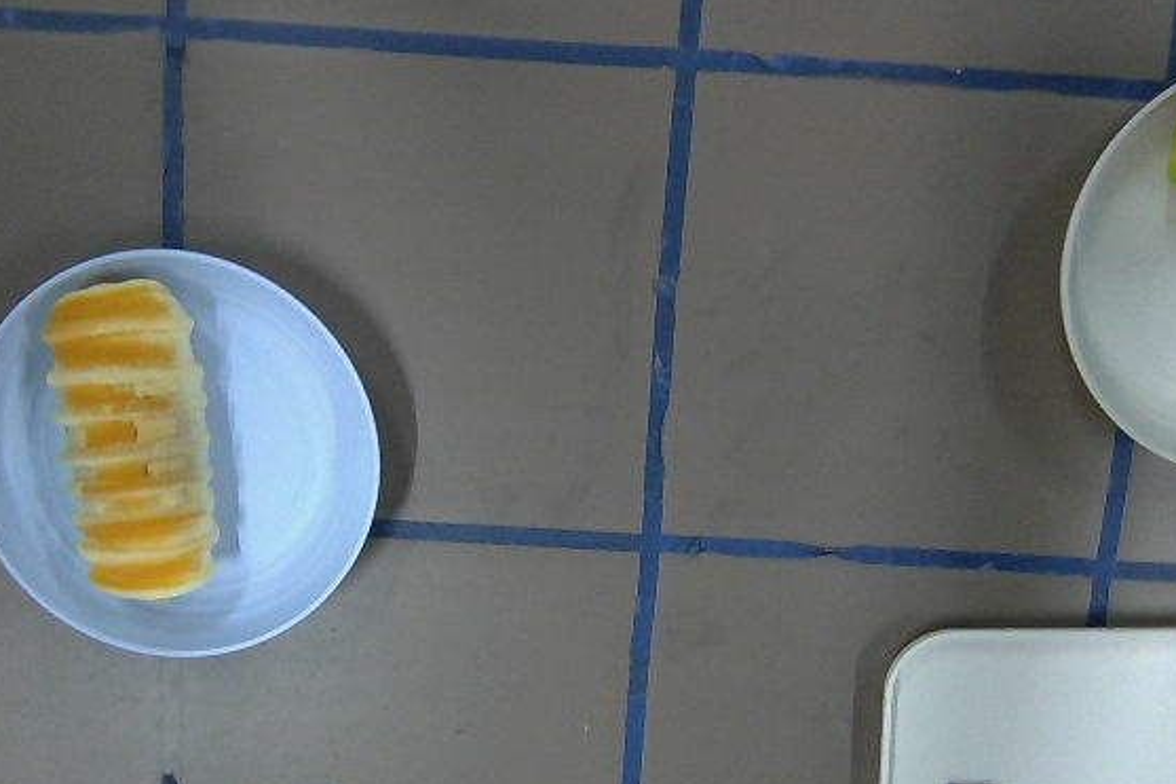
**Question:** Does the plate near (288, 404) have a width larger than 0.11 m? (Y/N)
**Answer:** Y

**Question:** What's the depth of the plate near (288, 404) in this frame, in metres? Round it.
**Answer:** 0.49 m

